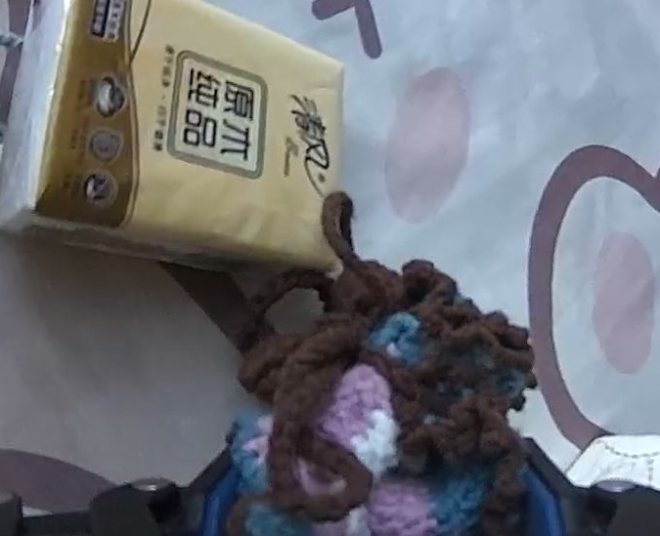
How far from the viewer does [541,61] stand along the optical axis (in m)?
0.23

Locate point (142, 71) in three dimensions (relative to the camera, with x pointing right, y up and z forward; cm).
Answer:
(-3.5, 3.7, 13.0)

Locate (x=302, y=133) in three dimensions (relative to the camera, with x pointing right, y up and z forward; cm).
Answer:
(-0.6, 2.9, 15.5)

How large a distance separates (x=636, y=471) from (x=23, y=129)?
0.581 ft

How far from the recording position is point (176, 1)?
137mm

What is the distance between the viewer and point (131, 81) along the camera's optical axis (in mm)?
128

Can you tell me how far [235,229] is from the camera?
0.463ft

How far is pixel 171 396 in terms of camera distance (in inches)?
6.21

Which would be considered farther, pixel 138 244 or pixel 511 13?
pixel 511 13

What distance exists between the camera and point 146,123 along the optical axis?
0.425ft

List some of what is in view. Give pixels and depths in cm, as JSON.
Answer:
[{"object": "yellow tissue pack", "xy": [178, 115], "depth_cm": 13.4}]

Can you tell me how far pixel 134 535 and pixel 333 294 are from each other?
0.277 feet

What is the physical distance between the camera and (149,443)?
15.4cm

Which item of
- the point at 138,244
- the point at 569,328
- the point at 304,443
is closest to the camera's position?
the point at 304,443

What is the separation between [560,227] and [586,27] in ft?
0.26

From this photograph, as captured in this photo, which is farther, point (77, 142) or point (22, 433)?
point (22, 433)

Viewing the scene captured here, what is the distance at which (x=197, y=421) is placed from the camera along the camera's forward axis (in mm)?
160

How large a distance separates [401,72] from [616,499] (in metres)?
0.14
